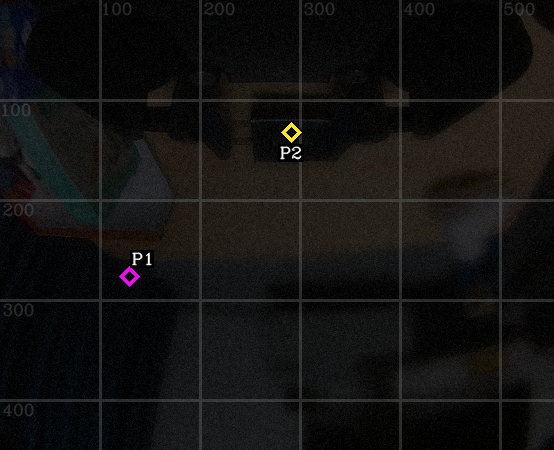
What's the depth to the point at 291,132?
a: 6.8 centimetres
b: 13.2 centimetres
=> b
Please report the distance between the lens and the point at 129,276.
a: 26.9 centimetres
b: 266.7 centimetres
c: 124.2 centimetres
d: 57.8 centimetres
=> c
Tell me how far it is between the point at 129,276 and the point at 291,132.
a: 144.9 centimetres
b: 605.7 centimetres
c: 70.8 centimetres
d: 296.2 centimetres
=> a
